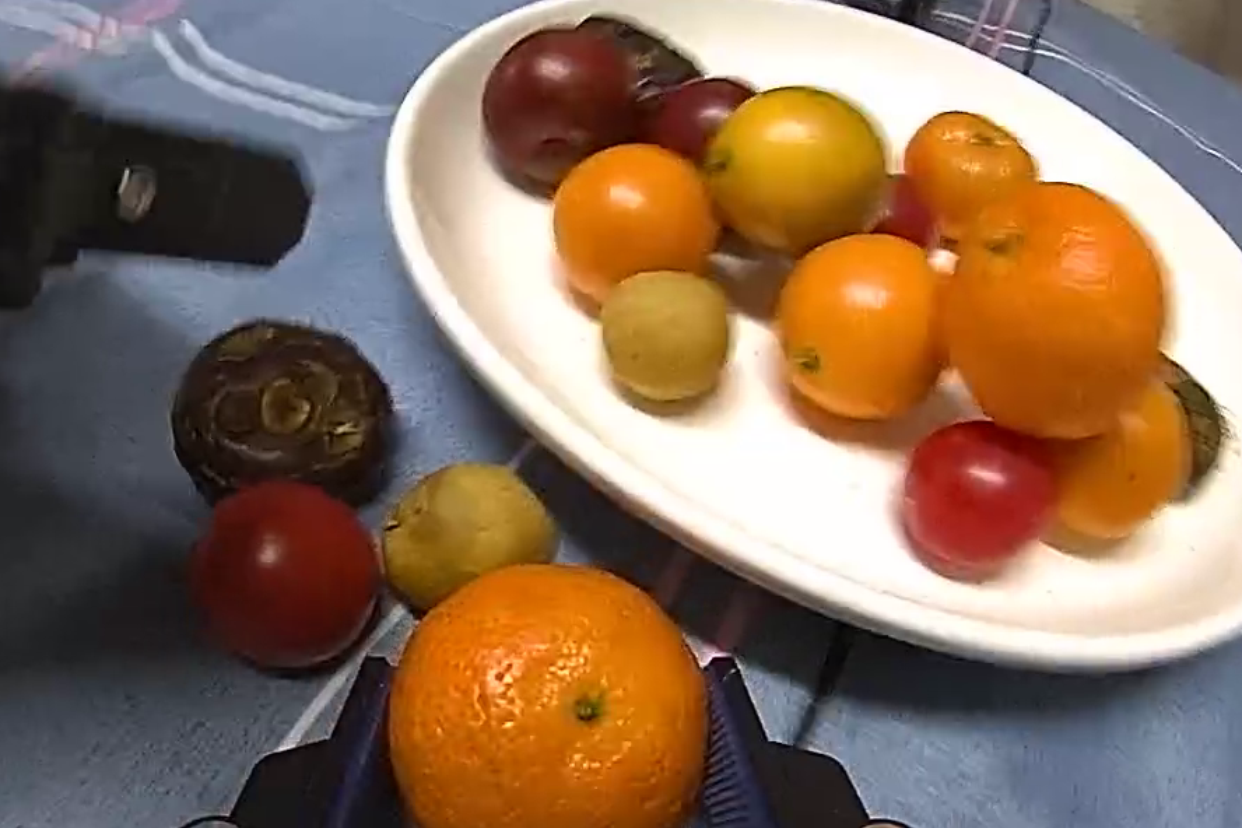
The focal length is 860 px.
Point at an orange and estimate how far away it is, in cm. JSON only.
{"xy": [543, 694], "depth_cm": 10.3}
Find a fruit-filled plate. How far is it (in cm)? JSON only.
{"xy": [799, 498], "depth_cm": 16.3}
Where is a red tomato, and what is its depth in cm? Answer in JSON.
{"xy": [286, 561], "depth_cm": 12.5}
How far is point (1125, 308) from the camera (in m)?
0.116
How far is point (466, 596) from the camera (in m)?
0.116
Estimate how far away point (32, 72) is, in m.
0.274
